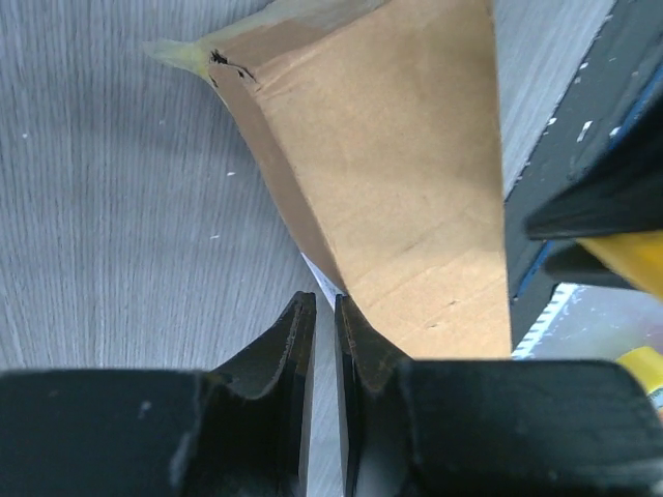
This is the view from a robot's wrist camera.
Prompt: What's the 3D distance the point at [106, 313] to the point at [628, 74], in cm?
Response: Roughly 31.9 centimetres in a straight line.

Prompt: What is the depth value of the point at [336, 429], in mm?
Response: The depth is 349 millimetres.

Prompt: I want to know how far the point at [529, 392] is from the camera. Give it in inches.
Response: About 1.3 inches.

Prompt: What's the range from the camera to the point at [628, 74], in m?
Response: The depth is 0.234 metres.

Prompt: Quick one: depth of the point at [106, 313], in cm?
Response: About 20.8 centimetres.

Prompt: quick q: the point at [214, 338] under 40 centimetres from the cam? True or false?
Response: true

